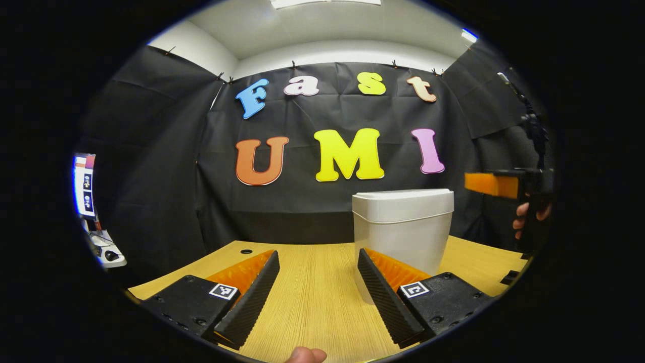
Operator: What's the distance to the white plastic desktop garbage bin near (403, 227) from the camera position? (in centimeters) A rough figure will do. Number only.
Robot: 22
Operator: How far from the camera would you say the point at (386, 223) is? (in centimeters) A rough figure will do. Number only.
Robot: 22
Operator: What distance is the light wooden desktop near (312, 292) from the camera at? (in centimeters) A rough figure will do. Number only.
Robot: 29
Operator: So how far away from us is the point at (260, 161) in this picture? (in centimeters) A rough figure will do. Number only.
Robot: 78
